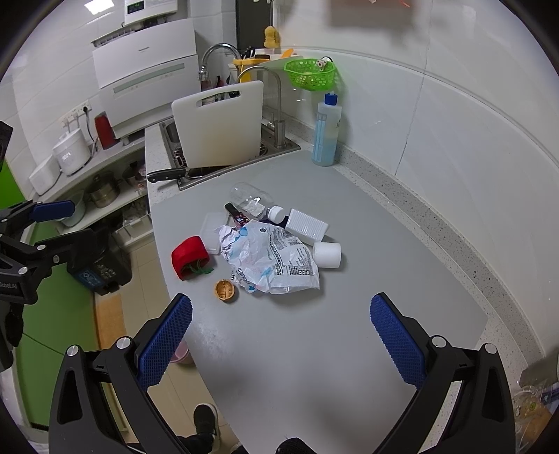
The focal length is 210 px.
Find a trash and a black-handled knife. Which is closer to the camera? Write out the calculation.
Trash: pixel (268, 259), depth ≈ 33.7 cm
Black-handled knife: pixel (169, 174), depth ≈ 51.8 cm
Depths: 33.7 < 51.8
Closer to the camera: trash
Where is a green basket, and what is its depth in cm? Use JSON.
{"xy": [311, 76], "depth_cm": 41.3}
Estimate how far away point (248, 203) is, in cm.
48.2
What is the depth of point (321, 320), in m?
0.316
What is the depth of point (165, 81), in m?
0.771
